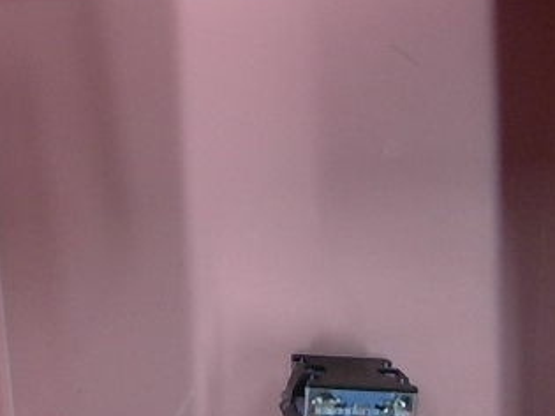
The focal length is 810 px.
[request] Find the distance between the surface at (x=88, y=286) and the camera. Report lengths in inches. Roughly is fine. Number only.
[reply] 10
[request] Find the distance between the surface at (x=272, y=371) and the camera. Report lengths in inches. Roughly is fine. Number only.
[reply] 10
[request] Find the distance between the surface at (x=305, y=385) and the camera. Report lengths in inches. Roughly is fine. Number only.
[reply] 10
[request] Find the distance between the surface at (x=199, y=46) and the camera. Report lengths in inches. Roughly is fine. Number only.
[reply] 9
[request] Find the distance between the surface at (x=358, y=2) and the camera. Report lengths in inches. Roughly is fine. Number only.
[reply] 10
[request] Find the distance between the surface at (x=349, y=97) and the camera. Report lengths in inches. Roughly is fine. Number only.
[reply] 10
